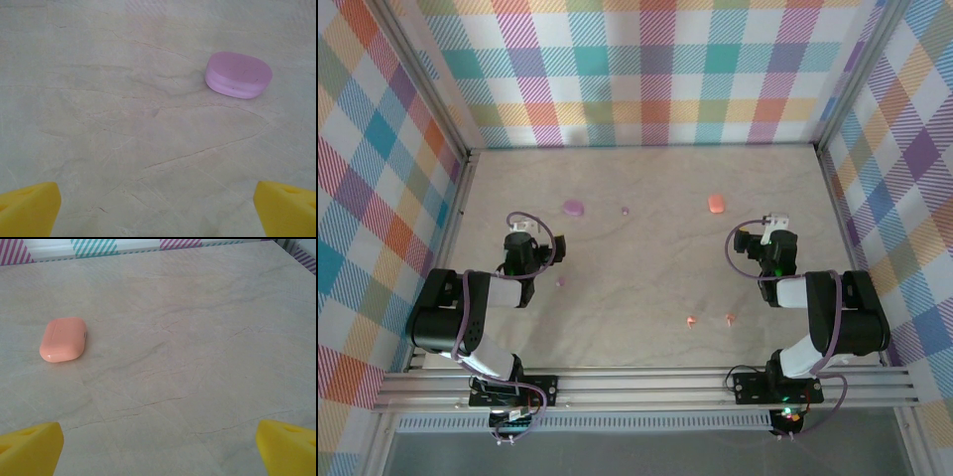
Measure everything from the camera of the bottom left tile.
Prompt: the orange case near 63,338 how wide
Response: around 1.8 inches

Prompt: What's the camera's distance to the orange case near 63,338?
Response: around 8.1 inches

